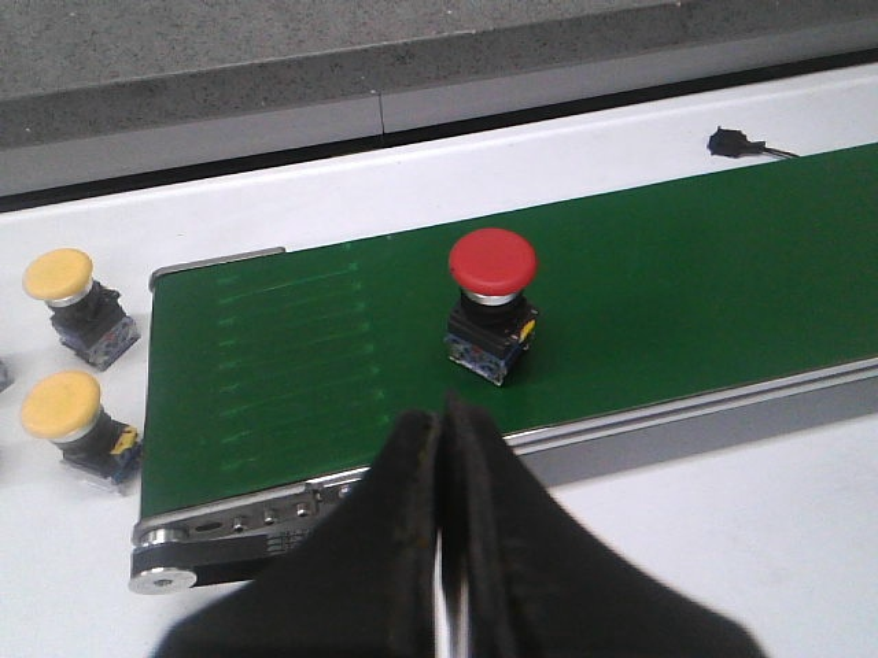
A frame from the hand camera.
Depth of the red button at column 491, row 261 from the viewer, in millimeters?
290 mm

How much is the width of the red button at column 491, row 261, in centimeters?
3.8 cm

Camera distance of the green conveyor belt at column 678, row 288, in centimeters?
37.2 cm

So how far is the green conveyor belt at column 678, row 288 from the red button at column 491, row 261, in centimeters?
13.7 cm

